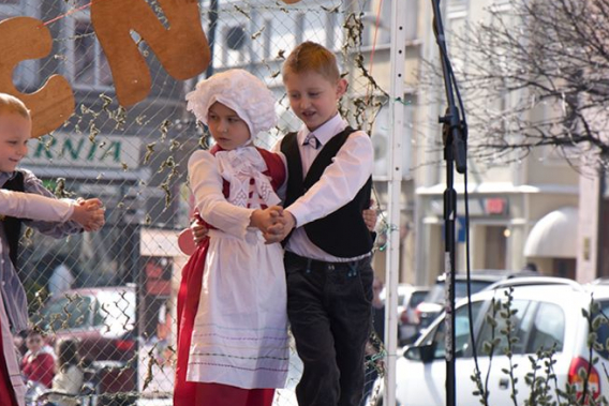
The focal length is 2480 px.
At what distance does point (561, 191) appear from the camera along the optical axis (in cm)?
5876

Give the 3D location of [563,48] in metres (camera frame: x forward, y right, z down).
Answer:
(25.06, 2.61, -1.56)

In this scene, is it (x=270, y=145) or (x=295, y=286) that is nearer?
(x=295, y=286)

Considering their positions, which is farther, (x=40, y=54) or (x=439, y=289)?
(x=439, y=289)

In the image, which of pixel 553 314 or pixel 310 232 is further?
pixel 553 314

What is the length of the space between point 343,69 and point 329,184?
3492 mm

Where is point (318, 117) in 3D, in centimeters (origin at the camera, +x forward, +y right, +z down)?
(830, 5, -29)

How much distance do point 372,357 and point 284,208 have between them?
3.14 metres

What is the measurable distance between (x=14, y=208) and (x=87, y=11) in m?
3.56

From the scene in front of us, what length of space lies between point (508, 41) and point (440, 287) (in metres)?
15.4

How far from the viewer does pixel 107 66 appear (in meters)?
11.4

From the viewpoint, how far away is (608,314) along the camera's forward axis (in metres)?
16.8

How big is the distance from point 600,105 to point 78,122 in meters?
13.1

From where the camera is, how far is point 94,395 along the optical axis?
1166cm

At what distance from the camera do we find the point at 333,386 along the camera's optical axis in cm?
797

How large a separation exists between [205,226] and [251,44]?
16.6 ft

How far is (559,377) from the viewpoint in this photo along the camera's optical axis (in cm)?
1610

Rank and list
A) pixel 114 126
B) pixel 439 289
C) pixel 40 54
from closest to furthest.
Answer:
pixel 40 54 < pixel 114 126 < pixel 439 289

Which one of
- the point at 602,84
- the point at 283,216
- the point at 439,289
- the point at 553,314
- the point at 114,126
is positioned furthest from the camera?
the point at 439,289

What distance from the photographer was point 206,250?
819 cm

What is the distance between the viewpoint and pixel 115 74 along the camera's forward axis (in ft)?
34.6

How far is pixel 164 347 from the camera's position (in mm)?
12597

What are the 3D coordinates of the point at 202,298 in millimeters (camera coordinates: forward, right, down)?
(7956, -329, 307)
